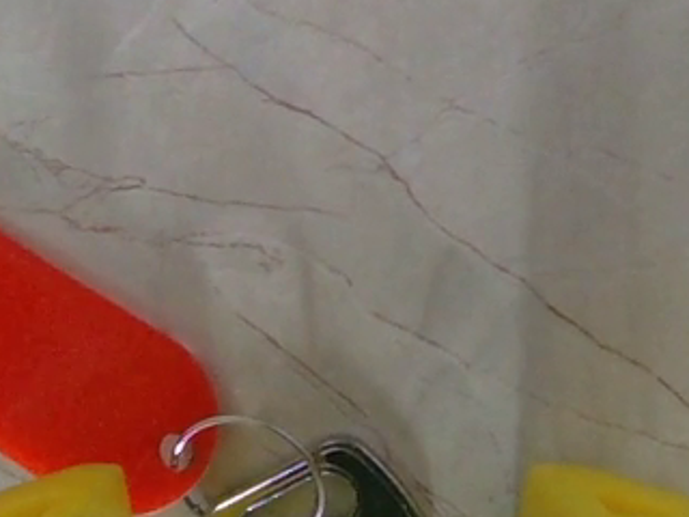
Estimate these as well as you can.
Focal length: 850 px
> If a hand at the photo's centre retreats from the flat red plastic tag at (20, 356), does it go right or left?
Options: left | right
right
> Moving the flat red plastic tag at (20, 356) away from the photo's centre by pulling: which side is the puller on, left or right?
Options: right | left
left
